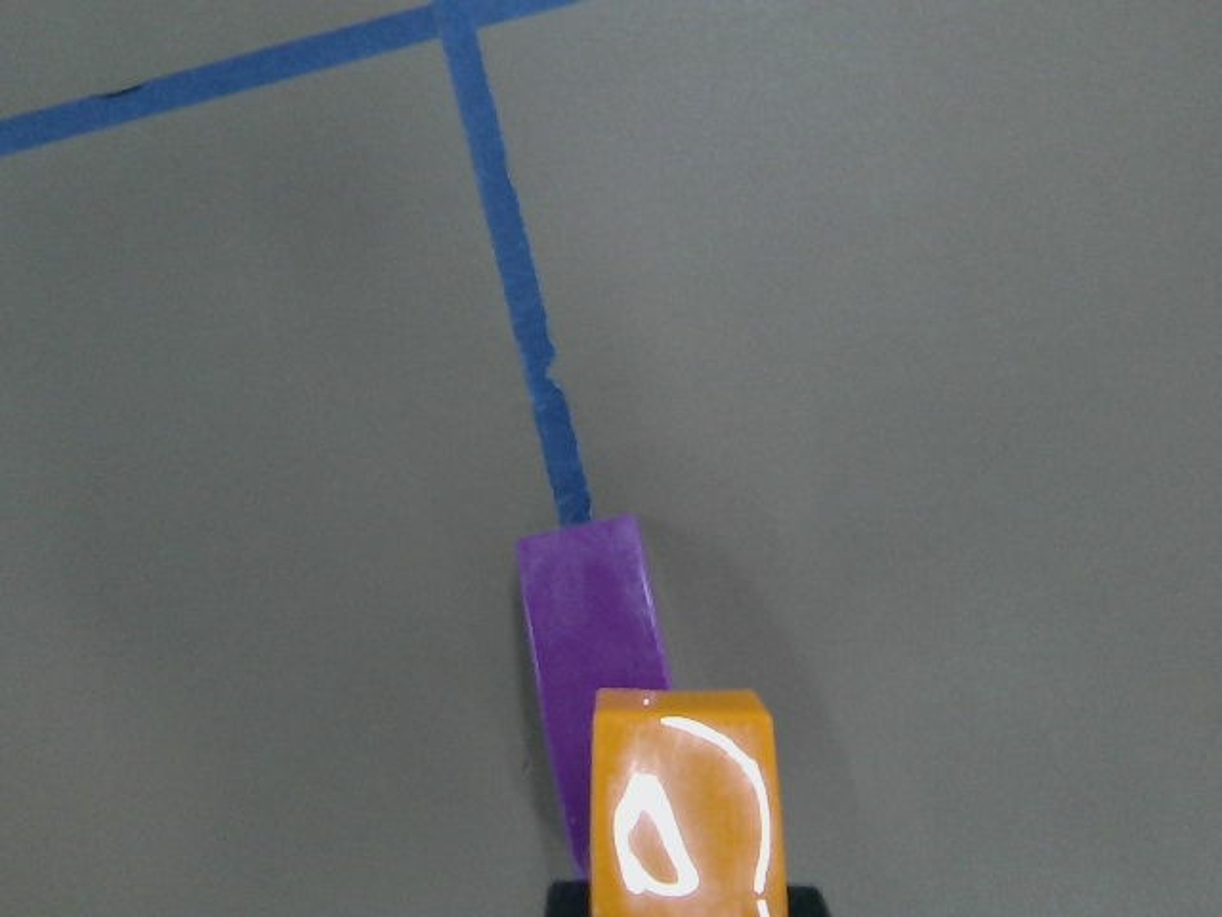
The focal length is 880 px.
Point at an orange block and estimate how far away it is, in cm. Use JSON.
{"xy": [684, 791], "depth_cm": 15.1}
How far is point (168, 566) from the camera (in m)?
0.244
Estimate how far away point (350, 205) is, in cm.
24.5
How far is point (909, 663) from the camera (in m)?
0.237
